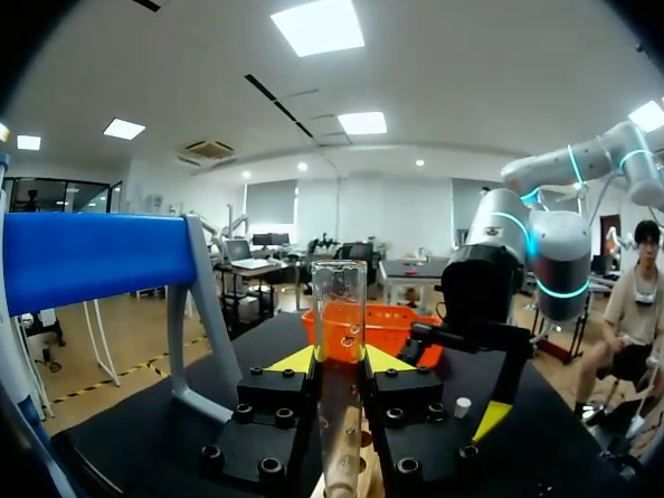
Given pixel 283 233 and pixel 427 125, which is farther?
pixel 283 233

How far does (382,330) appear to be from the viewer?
409 mm

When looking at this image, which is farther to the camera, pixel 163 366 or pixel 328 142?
pixel 328 142

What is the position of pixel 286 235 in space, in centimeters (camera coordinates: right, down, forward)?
(-110.0, -32.9, 571.4)

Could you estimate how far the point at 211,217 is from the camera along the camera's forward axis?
5.14 meters

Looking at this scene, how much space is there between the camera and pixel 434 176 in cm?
479.0

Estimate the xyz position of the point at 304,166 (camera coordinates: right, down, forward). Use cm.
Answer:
(-56.2, -169.0, 462.7)

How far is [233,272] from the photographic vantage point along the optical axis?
1.81 metres

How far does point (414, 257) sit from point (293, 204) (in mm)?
3309

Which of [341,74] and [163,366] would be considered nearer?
[163,366]

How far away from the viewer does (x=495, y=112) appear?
6.609ft

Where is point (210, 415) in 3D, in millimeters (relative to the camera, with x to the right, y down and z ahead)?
(-166, 222, 231)

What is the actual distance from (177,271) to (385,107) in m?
2.98

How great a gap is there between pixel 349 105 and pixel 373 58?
92.3 centimetres

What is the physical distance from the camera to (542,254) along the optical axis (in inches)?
9.03

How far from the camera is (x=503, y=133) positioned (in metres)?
2.44

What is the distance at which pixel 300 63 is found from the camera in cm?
168.4

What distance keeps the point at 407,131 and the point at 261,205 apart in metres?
4.13

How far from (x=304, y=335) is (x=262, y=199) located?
5.81 meters

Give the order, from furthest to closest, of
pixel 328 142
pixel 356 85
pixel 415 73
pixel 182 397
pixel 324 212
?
pixel 324 212 → pixel 328 142 → pixel 356 85 → pixel 415 73 → pixel 182 397

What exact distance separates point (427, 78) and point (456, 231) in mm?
3691

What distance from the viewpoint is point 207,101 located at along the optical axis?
2.10 meters

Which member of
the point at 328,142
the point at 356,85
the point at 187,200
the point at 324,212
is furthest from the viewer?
the point at 324,212
